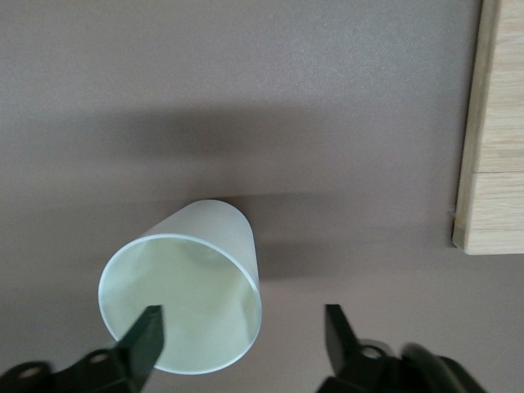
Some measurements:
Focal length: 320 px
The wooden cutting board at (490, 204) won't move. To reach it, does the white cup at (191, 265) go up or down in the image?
up
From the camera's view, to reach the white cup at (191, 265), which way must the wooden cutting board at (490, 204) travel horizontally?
left
